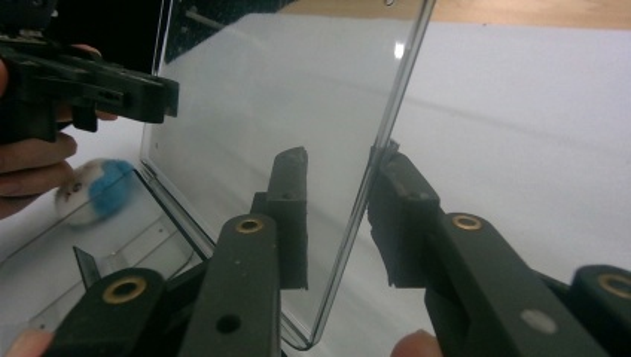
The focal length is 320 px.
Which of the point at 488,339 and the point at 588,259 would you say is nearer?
the point at 488,339

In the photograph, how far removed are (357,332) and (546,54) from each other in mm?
244

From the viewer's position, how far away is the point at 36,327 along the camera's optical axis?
0.20m

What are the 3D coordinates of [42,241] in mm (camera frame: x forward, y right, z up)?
(267, -227, -53)

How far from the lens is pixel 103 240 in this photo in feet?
0.80

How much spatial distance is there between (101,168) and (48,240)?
74 millimetres

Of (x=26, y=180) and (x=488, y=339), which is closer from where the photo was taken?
(x=488, y=339)

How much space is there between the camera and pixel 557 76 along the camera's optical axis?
22.1cm

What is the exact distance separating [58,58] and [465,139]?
0.895ft

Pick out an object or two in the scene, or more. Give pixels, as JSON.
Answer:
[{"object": "lid", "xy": [354, 220]}]

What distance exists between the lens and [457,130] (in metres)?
0.21

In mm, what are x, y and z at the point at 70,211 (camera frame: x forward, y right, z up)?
(248, -189, -26)

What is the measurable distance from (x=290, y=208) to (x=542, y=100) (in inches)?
8.35

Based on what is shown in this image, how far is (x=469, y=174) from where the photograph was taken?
18.7 cm

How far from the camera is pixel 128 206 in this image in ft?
0.88

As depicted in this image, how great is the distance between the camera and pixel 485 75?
24.6 centimetres

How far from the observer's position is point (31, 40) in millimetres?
211

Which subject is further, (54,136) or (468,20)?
(468,20)
